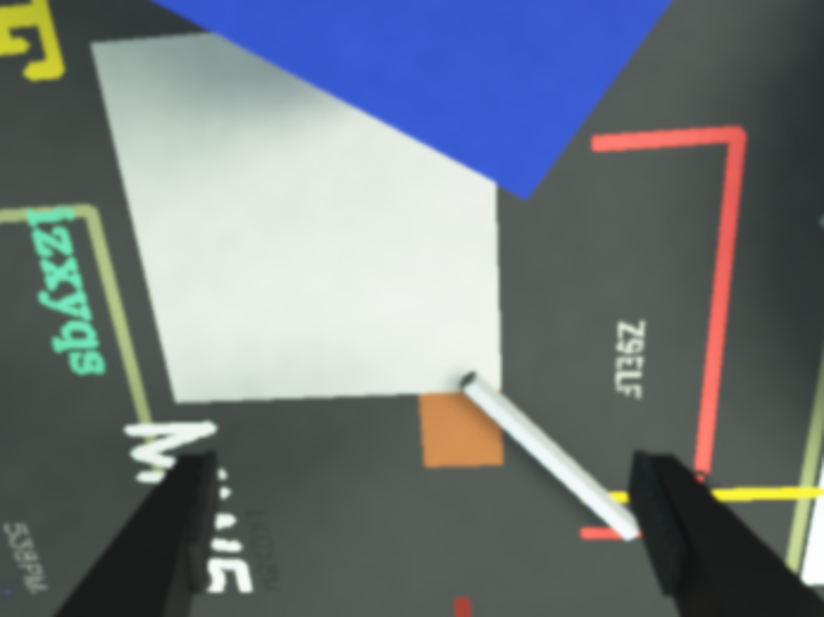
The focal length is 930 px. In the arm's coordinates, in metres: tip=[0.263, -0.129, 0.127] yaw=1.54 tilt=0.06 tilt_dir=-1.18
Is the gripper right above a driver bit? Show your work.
Driver bit: at (548, 453)
Where the gripper would land: (420, 305)
Error right in the picture ≈ 0.027 m
Error up in the picture ≈ -0.032 m
Picture right, in the arm's axes = (cos(yaw), sin(yaw)) = (cos(1.54), sin(1.54)) = (0.031, 1.000)
Picture up, in the arm's axes = (-sin(yaw), cos(yaw)) = (-1.000, 0.031)
Move = error right × picture right + error up × picture up = 0.027 × (0.031, 1.000) + (-0.032) × (-1.000, 0.031) = (0.033, 0.026) m
Target = tip + move = (0.263, -0.129) + (0.033, 0.026) = (0.296, -0.103) m
Length of the move = √(0.033² + 0.026²) = 0.042 m
Lined up (within 0.02 m)? 0.042 ≥ 0.02, so no
